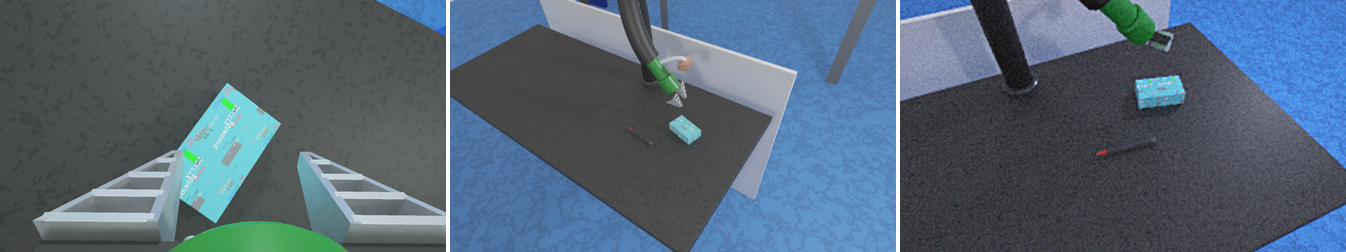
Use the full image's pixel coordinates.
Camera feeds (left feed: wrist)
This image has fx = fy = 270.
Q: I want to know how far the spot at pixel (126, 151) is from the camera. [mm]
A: Maybe 253 mm.
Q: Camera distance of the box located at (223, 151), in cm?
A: That's 23.7 cm.
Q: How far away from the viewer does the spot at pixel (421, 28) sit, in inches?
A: About 13.4 in from the camera.
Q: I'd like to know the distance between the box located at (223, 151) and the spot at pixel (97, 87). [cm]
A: Roughly 13.4 cm in a straight line.
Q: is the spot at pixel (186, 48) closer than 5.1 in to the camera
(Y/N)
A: N
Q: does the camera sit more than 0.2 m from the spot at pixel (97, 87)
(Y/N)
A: Y
